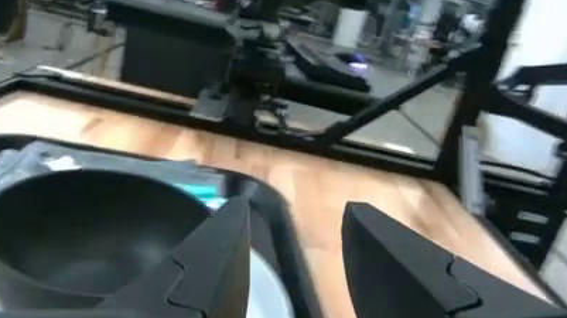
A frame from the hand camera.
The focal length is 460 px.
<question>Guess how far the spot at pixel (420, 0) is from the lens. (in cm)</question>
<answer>376.9 cm</answer>
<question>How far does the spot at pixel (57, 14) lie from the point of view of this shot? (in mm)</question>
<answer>3969 mm</answer>
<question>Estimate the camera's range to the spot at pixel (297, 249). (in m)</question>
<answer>0.420 m</answer>
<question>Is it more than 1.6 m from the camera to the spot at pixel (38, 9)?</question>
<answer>yep</answer>
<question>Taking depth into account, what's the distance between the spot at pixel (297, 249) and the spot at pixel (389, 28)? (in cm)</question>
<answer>375.7 cm</answer>
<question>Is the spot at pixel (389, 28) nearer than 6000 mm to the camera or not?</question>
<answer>yep</answer>
